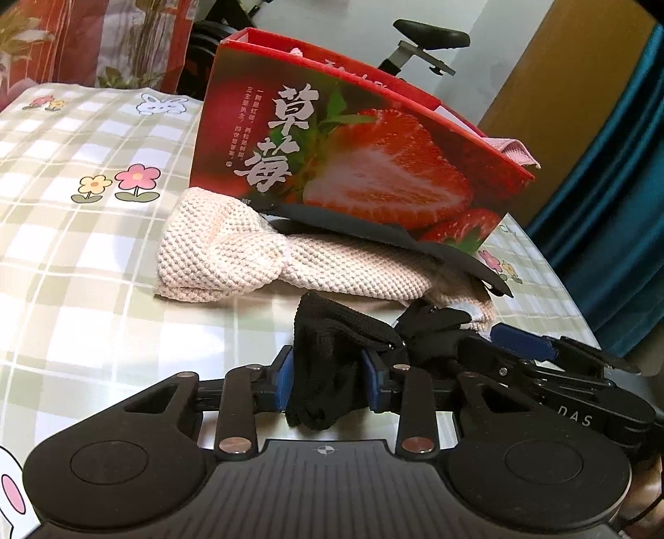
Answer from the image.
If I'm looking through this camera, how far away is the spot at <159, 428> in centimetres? 5.8
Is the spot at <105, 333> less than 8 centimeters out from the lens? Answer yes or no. No.
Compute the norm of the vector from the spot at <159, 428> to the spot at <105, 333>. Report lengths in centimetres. 10.9
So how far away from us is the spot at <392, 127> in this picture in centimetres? 20.4
